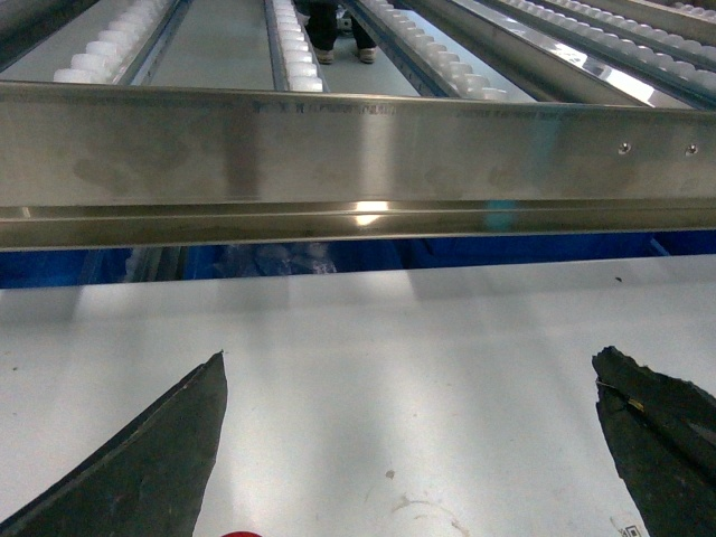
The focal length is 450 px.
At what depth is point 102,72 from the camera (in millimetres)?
327

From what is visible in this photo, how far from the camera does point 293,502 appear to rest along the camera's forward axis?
26.9 cm

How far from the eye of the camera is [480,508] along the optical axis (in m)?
0.281

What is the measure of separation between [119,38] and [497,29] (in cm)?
37.7

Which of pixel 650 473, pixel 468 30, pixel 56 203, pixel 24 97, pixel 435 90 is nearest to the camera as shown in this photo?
pixel 650 473

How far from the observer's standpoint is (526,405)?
335 millimetres

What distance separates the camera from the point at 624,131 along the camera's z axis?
0.957ft

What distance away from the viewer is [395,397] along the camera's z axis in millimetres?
326

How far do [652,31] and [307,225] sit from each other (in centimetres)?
79.7

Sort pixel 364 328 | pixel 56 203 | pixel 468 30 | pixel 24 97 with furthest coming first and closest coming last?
pixel 468 30 > pixel 364 328 > pixel 56 203 > pixel 24 97

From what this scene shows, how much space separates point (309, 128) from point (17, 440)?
0.258m

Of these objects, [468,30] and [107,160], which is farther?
[468,30]

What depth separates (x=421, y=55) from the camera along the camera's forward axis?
0.477 meters

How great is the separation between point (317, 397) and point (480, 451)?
118 mm

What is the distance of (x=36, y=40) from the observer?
16.13 inches

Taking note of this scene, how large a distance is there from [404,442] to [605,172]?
23.1 cm

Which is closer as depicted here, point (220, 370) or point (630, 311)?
point (220, 370)

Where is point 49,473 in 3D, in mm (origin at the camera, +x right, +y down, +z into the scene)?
(-186, 115, 263)

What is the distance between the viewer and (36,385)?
0.297 m

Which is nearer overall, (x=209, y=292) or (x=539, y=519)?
(x=539, y=519)

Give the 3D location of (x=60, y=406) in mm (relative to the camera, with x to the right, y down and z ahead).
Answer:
(-198, 83, 290)

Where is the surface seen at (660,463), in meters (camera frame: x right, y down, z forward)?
(0.052, 0.033, 0.079)

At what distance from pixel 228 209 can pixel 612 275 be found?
1.215ft
